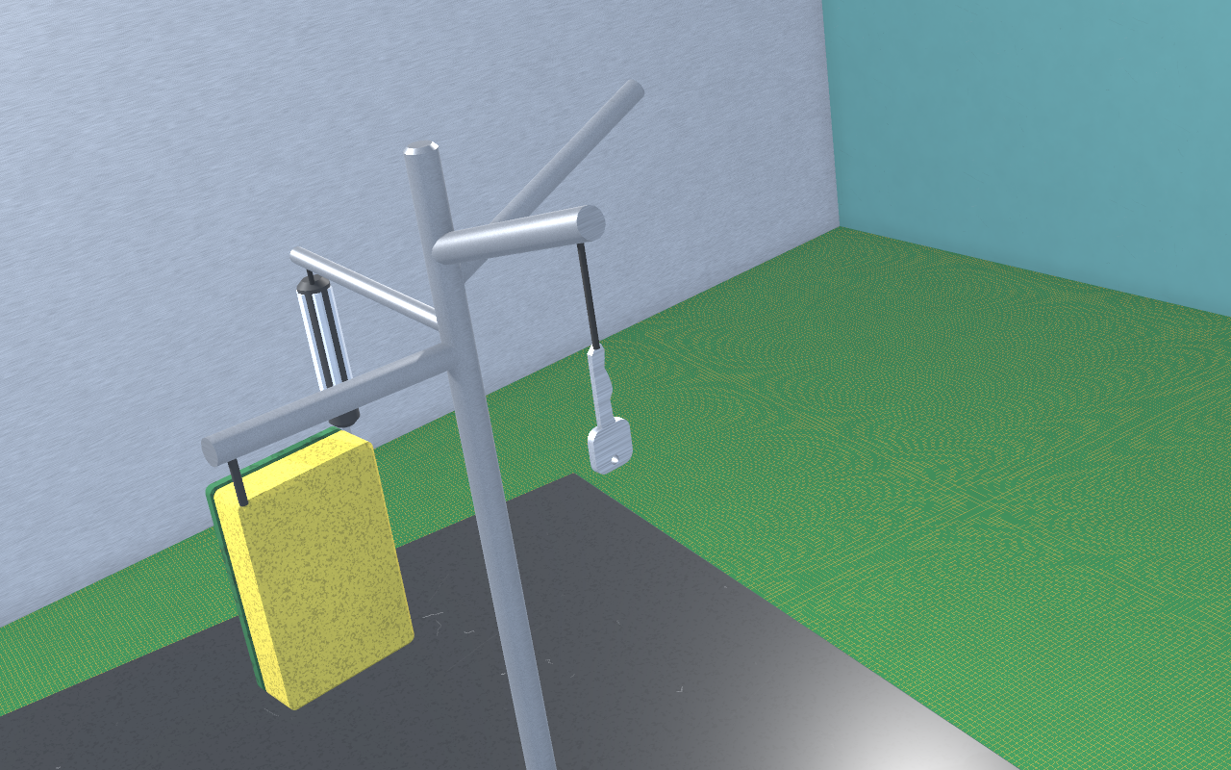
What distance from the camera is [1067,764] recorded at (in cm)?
217.9

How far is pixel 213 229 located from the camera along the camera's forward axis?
297.0 centimetres

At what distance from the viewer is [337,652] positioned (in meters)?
0.669

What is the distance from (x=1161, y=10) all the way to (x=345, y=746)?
272.2cm

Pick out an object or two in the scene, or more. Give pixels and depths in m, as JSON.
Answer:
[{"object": "screwdriver", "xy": [326, 340], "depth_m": 0.762}, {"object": "key", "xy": [609, 427], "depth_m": 0.618}]

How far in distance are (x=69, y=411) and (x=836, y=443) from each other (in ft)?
4.687

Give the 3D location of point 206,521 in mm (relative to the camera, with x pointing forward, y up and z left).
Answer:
(3115, -266, 799)

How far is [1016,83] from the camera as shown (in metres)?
3.538

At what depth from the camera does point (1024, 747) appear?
2222 millimetres

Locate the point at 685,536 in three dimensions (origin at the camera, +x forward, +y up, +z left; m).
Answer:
(2.851, -0.271, -0.125)

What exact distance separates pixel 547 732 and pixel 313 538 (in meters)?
0.179

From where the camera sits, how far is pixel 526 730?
756 mm

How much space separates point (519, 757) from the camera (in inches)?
37.89

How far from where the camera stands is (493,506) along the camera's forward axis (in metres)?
0.703

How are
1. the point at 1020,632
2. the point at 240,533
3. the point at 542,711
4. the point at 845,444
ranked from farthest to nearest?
1. the point at 845,444
2. the point at 1020,632
3. the point at 542,711
4. the point at 240,533

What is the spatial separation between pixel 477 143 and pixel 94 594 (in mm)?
1175

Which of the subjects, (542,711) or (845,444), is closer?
(542,711)

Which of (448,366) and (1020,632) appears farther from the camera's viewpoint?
(1020,632)
